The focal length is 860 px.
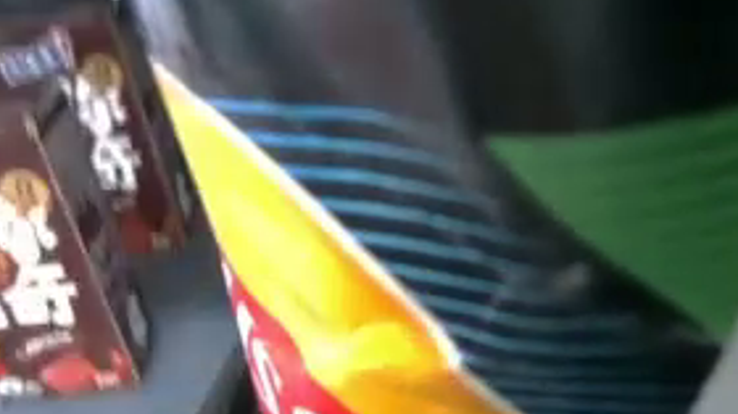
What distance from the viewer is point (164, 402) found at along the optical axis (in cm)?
41.4

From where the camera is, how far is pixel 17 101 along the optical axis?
36.1cm

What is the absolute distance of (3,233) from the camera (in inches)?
14.95

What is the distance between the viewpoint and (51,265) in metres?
0.39

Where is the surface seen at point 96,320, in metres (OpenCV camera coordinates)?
(-0.122, 0.051, 0.402)

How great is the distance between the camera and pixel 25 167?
1.188ft

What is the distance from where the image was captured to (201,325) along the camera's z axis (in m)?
0.46

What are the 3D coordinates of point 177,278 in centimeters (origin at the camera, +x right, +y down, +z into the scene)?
(-10.4, 4.0, 49.1)

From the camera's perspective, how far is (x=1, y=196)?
370 mm

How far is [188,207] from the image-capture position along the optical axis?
0.51 m

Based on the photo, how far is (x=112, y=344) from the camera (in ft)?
1.34
